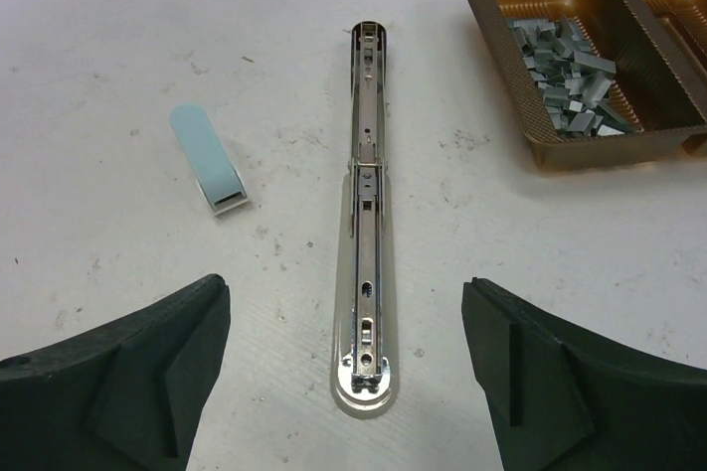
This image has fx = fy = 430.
Moving straight along its axis, the tool tip reaches the level of the brown tray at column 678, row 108 after 162 mm.
Horizontally, the brown tray is offset from the gripper to the right.
